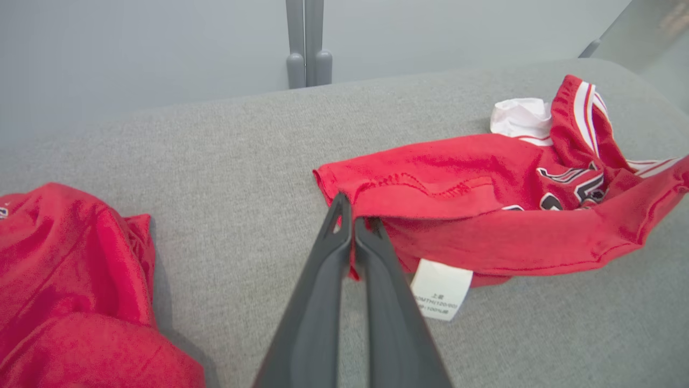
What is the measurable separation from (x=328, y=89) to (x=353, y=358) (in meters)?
0.305

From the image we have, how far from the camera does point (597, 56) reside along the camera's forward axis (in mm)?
871

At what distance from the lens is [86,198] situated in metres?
0.165

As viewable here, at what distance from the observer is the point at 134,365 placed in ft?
0.444

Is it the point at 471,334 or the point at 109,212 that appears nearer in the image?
the point at 109,212

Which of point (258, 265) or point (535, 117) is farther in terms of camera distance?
point (535, 117)

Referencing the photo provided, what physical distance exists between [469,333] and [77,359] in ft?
0.810

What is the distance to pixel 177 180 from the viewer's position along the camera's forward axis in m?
0.242

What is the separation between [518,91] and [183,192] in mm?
459

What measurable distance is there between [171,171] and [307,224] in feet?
0.462

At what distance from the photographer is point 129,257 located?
16.6cm

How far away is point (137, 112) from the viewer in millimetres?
302

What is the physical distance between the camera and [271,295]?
0.197 meters

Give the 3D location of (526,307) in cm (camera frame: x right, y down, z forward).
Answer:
(15.2, 10.1, 21.3)

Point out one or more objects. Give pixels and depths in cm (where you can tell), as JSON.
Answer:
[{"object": "red garment", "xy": [69, 290], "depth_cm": 13.7}, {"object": "hem", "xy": [426, 186]}, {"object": "white care label", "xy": [440, 290]}, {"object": "metal post", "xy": [310, 43], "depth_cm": 57.5}]

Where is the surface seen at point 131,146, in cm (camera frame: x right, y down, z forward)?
(-21.8, -4.1, 26.4)

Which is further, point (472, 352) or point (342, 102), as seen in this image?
point (342, 102)

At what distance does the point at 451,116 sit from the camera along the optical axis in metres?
0.330
